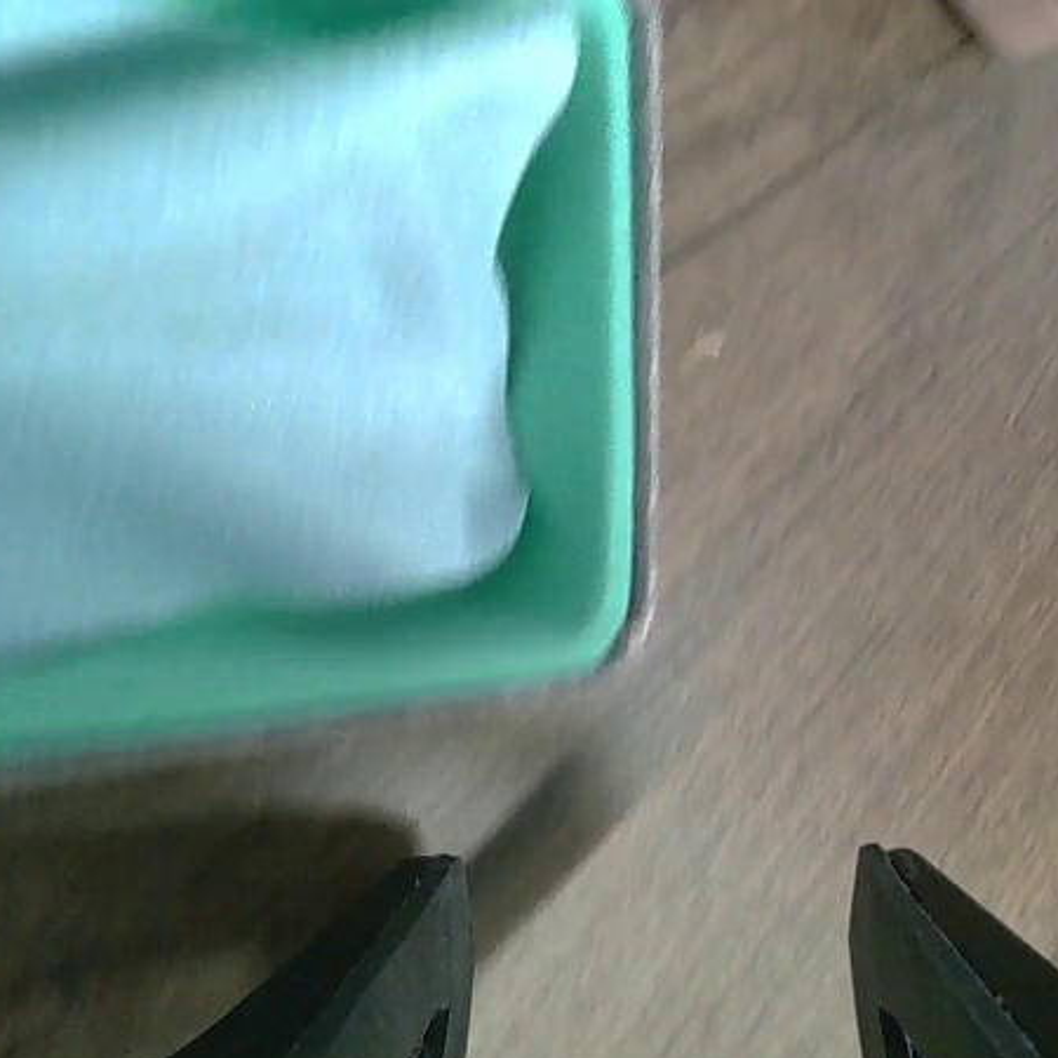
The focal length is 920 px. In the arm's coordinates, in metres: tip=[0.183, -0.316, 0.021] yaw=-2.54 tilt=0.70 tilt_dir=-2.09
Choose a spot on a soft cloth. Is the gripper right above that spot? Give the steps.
Soft cloth: pixel (201, 299)
Where the gripper would land: (576, 851)
Gap right in the image: about -0.038 m
Gap up in the image: about 0.060 m
Image right, in the arm's axes = (cos(yaw), sin(yaw)) = (cos(-2.54), sin(-2.54)) = (-0.824, -0.566)
Image up, in the arm's axes = (-sin(yaw), cos(yaw)) = (0.566, -0.824)
Move = gap right * image right + gap up * image up = -0.038 * (-0.824, -0.566) + 0.060 * (0.566, -0.824) = (0.065, -0.028) m
Goal = tip + move = (0.183, -0.316) + (0.065, -0.028) = (0.248, -0.344) m
Distance to move = sqrt(0.065^2 + (-0.028)^2) = 0.071 m
Lined up (within 0.02 m)? 0.071 >= 0.02, so no
